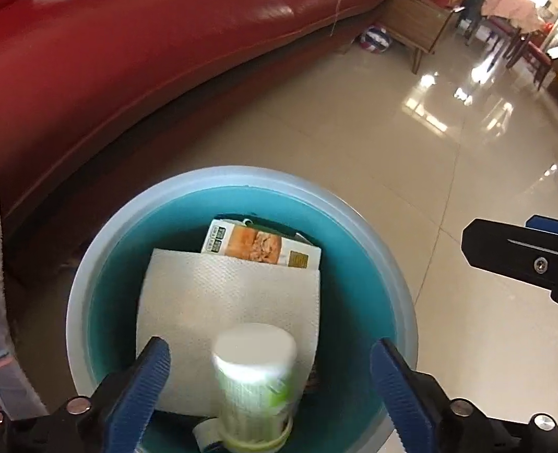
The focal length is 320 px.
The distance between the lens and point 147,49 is 379mm.
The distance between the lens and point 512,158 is 1333mm.
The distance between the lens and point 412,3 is 1165mm.
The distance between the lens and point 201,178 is 228mm.
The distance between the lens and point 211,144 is 825mm.
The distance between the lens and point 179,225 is 246mm.
